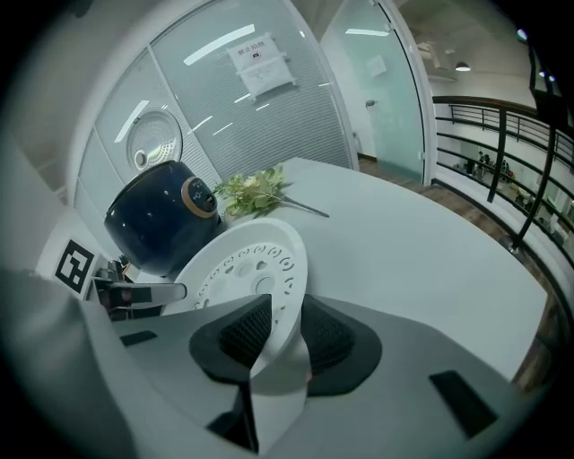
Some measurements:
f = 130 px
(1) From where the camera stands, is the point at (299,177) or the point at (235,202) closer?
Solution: point at (235,202)
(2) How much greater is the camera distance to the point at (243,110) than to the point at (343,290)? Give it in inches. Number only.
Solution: 25.5
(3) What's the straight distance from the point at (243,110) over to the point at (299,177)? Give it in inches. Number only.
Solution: 33.0
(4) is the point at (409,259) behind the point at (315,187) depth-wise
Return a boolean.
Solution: false
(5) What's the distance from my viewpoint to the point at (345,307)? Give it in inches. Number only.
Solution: 3.2
